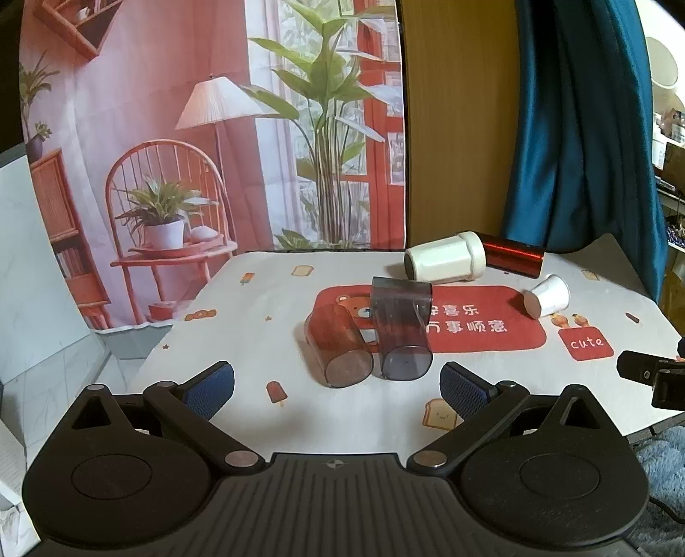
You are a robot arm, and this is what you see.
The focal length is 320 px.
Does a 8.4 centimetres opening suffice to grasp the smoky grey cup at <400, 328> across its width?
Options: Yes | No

Yes

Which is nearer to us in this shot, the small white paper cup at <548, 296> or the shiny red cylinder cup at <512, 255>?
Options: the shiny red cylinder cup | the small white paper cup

the small white paper cup

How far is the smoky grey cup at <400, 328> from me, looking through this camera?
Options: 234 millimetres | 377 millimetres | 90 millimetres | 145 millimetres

377 millimetres

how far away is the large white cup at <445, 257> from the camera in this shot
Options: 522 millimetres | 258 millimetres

522 millimetres

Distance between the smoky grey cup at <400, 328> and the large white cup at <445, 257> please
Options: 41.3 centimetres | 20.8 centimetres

20.8 centimetres

